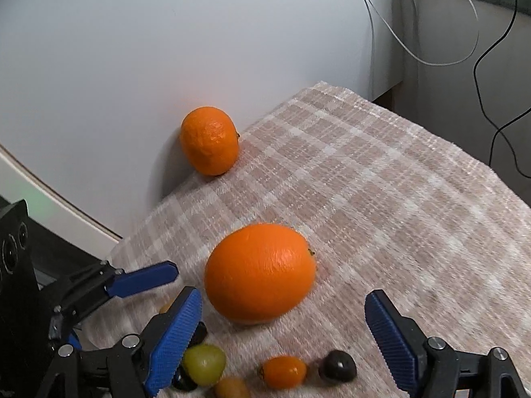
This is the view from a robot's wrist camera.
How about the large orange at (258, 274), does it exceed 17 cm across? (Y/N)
N
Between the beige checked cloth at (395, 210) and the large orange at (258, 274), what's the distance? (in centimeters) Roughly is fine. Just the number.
12
